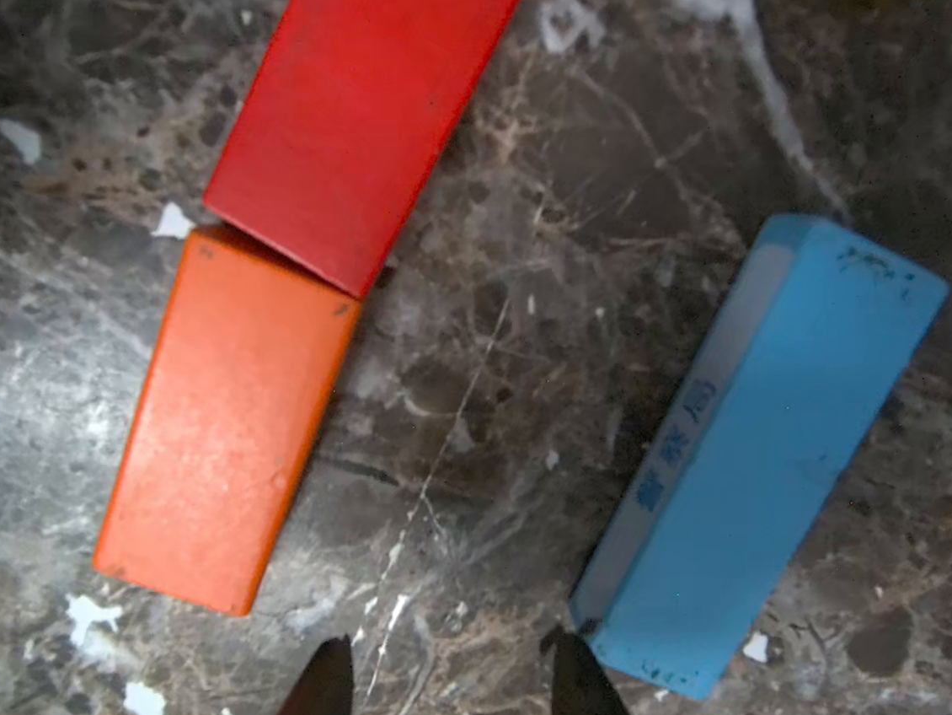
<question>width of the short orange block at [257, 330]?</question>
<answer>0.029 meters</answer>
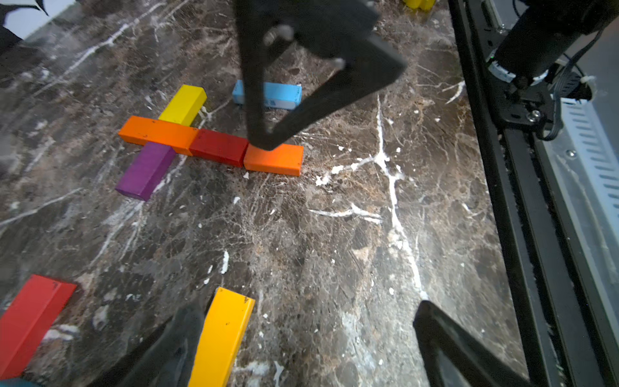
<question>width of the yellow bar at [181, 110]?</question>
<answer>0.035 meters</answer>
